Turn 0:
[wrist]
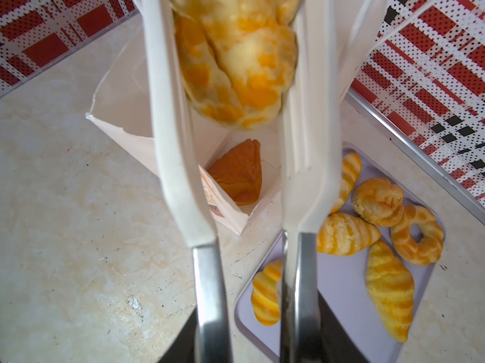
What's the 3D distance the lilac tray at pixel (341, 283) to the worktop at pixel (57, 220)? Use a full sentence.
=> distance from the lilac tray at pixel (341, 283) to the worktop at pixel (57, 220) is roughly 19 inches
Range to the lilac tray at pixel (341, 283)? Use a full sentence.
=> The lilac tray at pixel (341, 283) has a depth from the camera of 14 inches.
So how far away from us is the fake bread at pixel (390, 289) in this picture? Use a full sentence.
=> The z-distance from the camera to the fake bread at pixel (390, 289) is 12 inches.
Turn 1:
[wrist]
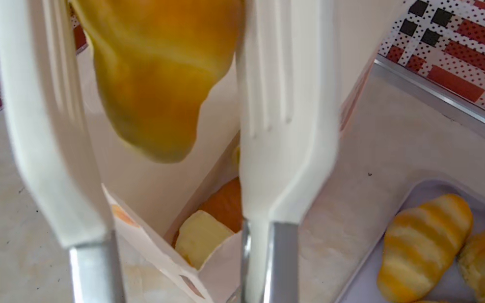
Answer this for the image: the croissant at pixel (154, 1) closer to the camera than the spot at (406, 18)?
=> yes
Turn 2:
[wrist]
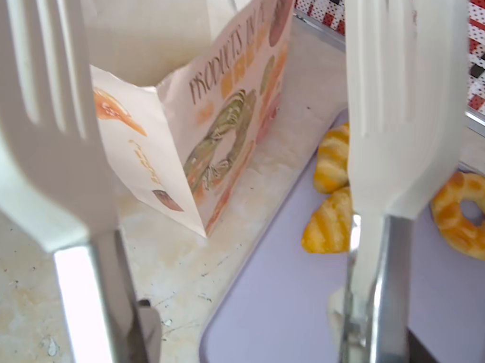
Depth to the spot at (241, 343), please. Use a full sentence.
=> The depth at the spot at (241, 343) is 14 inches.
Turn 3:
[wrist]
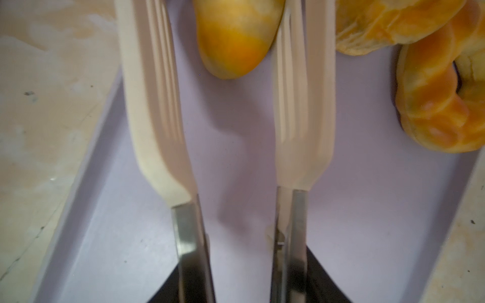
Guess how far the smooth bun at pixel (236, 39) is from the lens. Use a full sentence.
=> Relative to the camera, the smooth bun at pixel (236, 39) sits at a depth of 3 inches.
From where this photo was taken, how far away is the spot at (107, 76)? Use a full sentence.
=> From the lens, the spot at (107, 76) is about 4 inches away.
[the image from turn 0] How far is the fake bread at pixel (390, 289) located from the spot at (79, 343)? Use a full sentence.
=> Going straight from the fake bread at pixel (390, 289) to the spot at (79, 343) covers 19 inches.
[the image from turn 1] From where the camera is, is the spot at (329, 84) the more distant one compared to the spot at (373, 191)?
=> no
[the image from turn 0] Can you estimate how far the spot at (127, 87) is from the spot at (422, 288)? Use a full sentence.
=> From the spot at (422, 288) to the spot at (127, 87) it is 20 inches.
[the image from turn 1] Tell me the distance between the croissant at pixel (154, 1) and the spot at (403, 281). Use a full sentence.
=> The actual distance between the croissant at pixel (154, 1) and the spot at (403, 281) is close to 14 inches.
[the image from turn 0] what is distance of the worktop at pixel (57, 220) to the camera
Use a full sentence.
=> The estimated depth of the worktop at pixel (57, 220) from the camera is 14 inches.
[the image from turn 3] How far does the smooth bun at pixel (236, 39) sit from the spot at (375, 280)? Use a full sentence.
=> Between the spot at (375, 280) and the smooth bun at pixel (236, 39), the distance is 8 inches.
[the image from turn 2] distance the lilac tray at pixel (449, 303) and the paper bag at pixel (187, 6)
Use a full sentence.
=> The direct distance between the lilac tray at pixel (449, 303) and the paper bag at pixel (187, 6) works out to 17 inches.
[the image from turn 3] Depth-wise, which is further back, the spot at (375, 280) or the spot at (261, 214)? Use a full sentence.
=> Depth comparison of the spot at (375, 280) and the spot at (261, 214): the farther is the spot at (375, 280).
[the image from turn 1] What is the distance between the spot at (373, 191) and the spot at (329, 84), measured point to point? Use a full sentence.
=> Taking depth into account, the spot at (373, 191) and the spot at (329, 84) are 15 inches apart.
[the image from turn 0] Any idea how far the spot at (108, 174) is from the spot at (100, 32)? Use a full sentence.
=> The distance from the spot at (108, 174) to the spot at (100, 32) is 14 inches.
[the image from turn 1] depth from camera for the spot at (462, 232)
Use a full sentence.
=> The spot at (462, 232) is at a depth of 15 inches.
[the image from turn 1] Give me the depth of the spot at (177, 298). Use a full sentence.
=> The spot at (177, 298) sits 14 inches from the camera.
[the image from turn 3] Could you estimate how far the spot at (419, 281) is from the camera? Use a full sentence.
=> The distance from the camera to the spot at (419, 281) comes out to 6 inches.
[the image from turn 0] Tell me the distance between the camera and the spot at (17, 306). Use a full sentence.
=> From where the picture was taken, the spot at (17, 306) is about 13 inches away.
